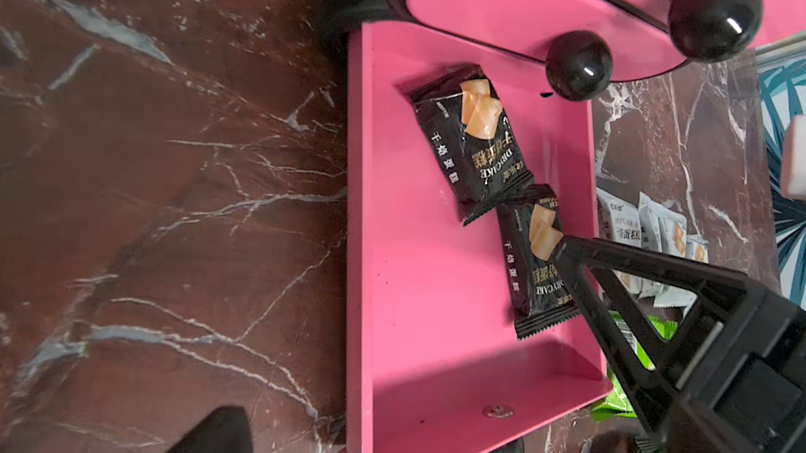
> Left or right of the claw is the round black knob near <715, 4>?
right
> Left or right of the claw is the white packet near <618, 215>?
right
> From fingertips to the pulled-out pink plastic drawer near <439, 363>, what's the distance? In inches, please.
5.8
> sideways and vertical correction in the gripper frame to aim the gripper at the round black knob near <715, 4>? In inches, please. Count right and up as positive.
[3.5, 2.6]
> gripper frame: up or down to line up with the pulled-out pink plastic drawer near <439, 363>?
down
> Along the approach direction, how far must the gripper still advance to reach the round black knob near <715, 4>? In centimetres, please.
10.0
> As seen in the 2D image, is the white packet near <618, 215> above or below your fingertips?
above
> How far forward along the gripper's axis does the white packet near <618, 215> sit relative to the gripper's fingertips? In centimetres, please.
24.0
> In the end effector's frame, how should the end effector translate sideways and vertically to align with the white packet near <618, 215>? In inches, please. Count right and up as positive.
[5.1, -4.0]
